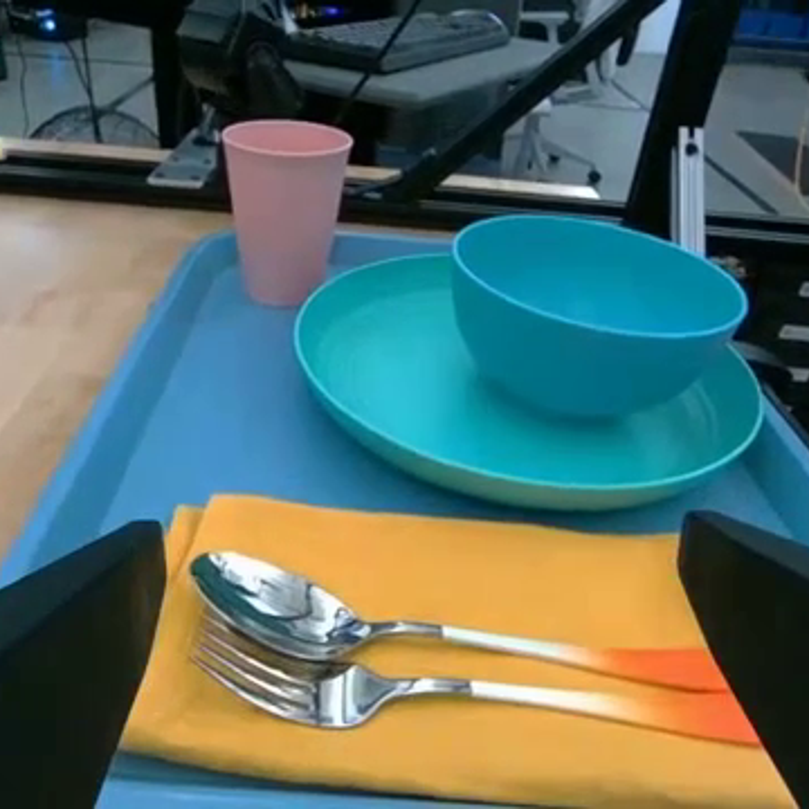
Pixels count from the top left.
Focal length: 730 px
Does a rightward nudge carry the blue tray located at (205, 425) away from the centre or toward the centre of the image?
Answer: toward the centre
Which side should I shove the teal bowl located at (625, 302) from, right or left, so it slides out of the frame across the more distant side edge?
Answer: right
Would the teal bowl located at (625, 302) be on the right or left hand side of a person looking over the camera's shoulder?
Answer: right
